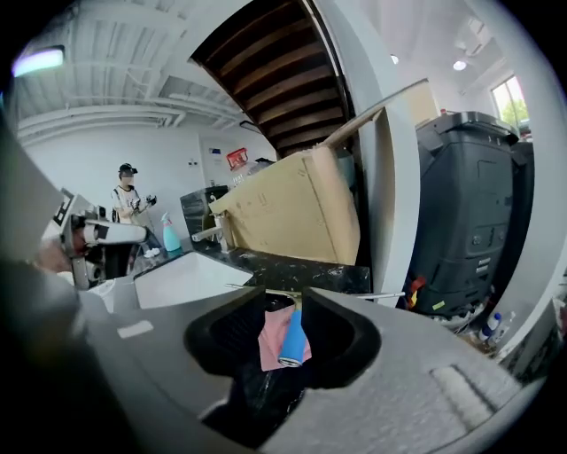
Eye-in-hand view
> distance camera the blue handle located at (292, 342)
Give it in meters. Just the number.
0.153
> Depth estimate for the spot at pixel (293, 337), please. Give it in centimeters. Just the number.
16.1
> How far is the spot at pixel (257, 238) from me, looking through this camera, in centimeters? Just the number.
46.8
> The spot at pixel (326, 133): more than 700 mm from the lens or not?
yes
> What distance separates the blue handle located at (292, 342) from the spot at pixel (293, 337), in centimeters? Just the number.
0.9
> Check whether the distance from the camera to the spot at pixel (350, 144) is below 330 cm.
yes
